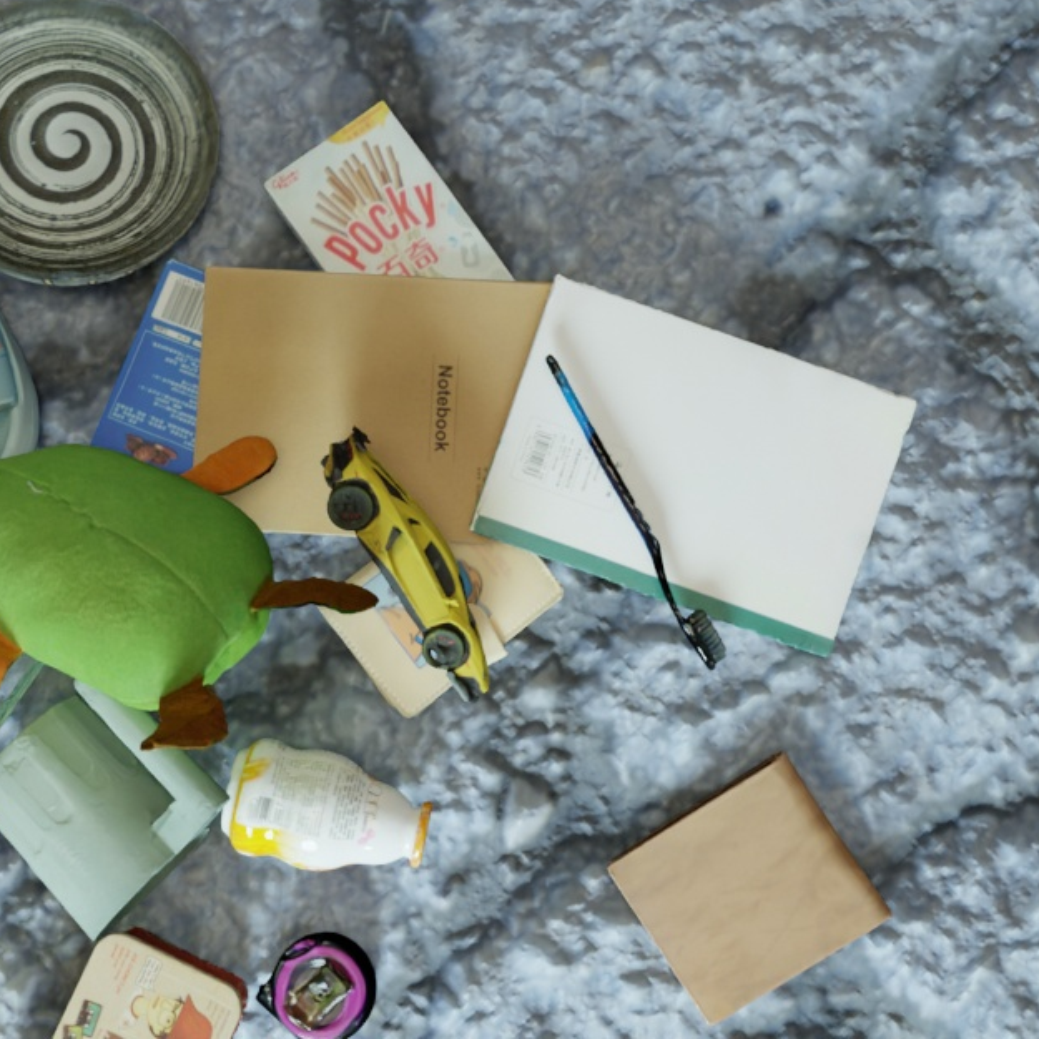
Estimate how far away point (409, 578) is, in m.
0.775
